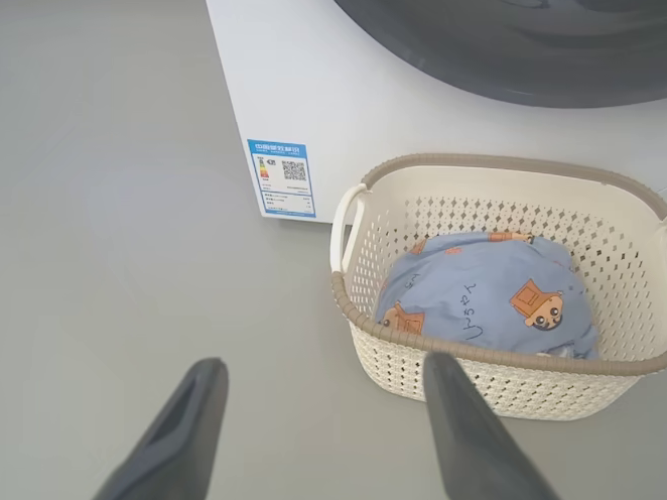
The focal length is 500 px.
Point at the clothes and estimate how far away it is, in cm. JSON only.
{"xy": [481, 302], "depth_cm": 45.2}
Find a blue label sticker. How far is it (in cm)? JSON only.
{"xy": [281, 178], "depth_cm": 55.6}
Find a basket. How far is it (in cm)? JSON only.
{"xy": [501, 386], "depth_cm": 38.8}
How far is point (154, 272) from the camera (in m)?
0.60
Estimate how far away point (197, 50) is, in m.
0.92
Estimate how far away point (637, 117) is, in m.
0.42
